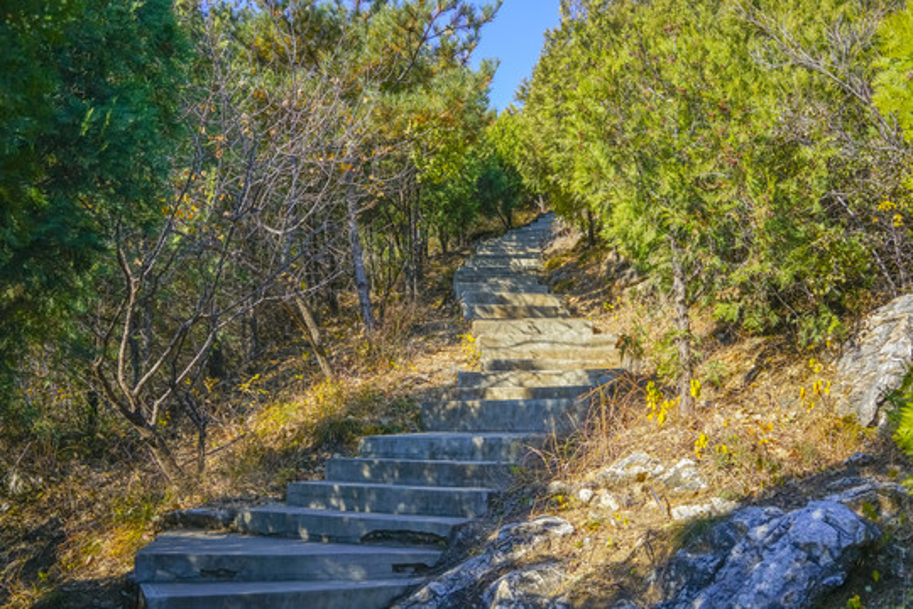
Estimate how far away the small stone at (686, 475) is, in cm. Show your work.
Edges: (659, 479), (706, 480)
Real size ≈ 29.2 cm
Size in the image = √((706 - 659)² + (480 - 479)²) = 47 px
Focal length ≈ 720 px
Depth = focal length × real size / size in the image = 720 × 29.2 / 47 = 447.3 cm
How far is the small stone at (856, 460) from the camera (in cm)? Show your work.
Edges: (845, 459), (873, 457)
Real size ≈ 16.5 cm
Size in the image = √((873 - 845)² + (459 - 457)²) = 28 px
Depth = focal length × real size / size in the image = 720 × 16.5 / 28 = 424.3 cm
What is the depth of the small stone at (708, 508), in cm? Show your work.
Edges: (671, 517), (736, 502)
Real size ≈ 38.4 cm
Size in the image = √((736 - 671)² + (517 - 502)²) = 67 px
Depth = focal length × real size / size in the image = 720 × 38.4 / 67 = 412.7 cm
